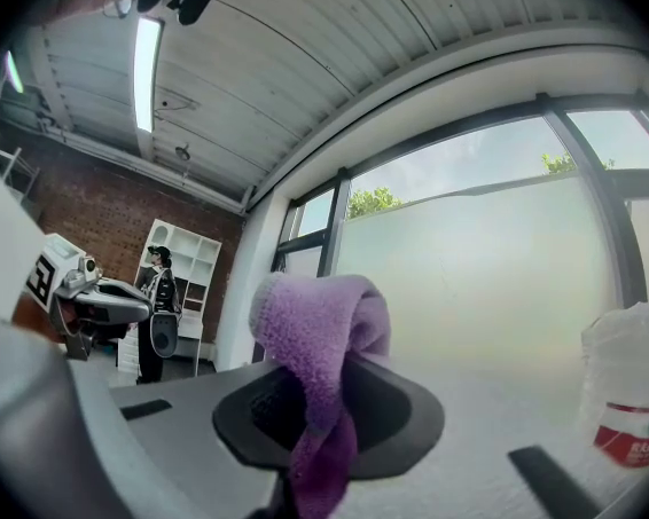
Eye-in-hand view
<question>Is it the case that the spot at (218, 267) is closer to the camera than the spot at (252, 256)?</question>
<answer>no</answer>
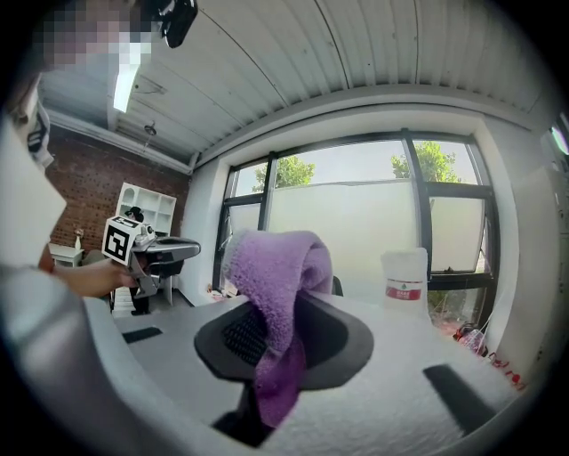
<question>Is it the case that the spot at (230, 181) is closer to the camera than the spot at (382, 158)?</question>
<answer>no</answer>
